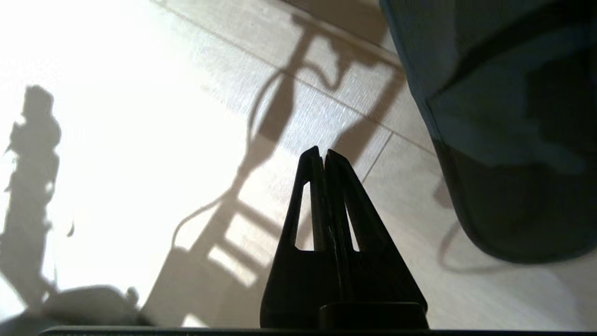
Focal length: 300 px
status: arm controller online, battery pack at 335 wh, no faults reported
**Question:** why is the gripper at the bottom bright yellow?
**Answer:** it isn't yellow, the gripper is black.

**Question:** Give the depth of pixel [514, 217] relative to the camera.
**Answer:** 0.230 meters

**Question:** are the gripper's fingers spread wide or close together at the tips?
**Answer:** the fingertips are close together.

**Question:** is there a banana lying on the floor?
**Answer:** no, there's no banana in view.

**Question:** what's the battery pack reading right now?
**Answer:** 335 wh

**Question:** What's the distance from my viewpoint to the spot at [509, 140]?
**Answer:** 0.221 meters

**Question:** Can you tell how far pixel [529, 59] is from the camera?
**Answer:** 0.209 meters

